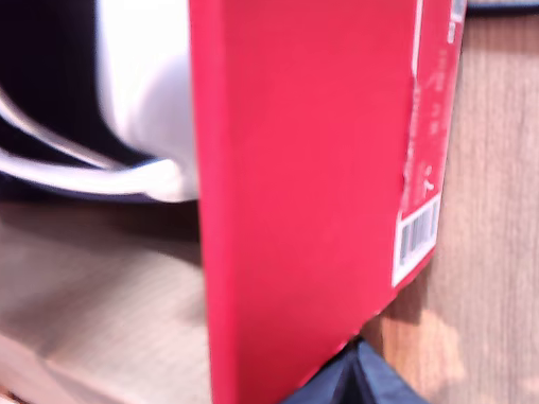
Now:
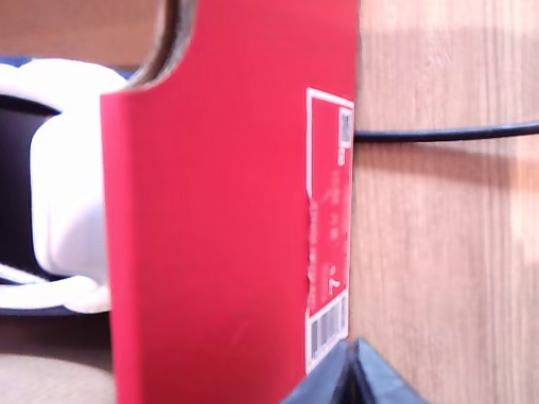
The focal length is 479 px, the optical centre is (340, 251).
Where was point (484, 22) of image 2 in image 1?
out of view
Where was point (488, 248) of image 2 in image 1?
out of view
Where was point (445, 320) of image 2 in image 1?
out of view
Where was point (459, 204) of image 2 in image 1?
out of view
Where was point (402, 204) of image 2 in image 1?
[519, 78]
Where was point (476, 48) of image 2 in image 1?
out of view
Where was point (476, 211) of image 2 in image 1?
out of view
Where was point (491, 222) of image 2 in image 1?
out of view
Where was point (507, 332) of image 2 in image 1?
out of view
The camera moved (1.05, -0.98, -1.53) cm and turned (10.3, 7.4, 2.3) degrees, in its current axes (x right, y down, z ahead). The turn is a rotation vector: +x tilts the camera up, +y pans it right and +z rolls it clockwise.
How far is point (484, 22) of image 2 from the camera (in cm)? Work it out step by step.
Match in image 1: out of view, so can't triangulate
Depth ≈ 16.1 cm
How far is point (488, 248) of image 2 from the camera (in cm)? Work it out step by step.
Match in image 1: out of view, so can't triangulate
Depth ≈ 17.0 cm
